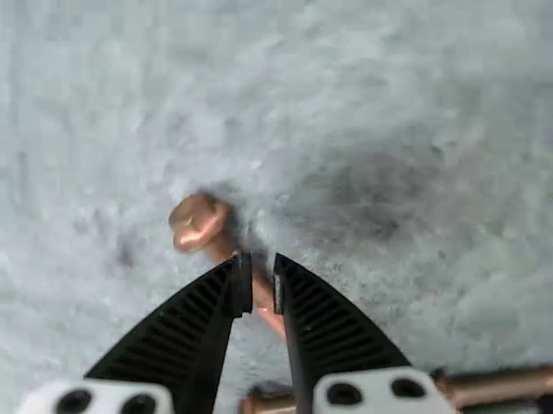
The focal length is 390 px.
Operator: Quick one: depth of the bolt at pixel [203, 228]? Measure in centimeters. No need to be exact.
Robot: 12 cm
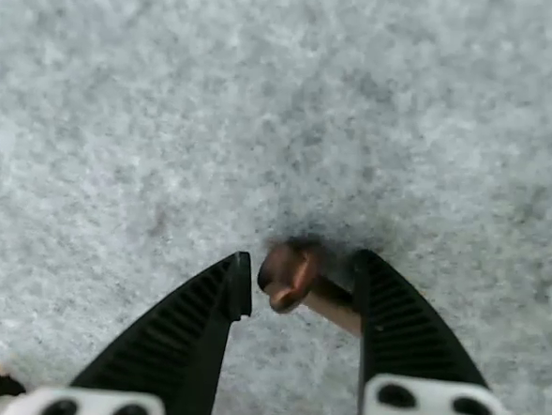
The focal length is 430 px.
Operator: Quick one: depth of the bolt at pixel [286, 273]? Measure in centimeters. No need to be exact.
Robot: 11 cm
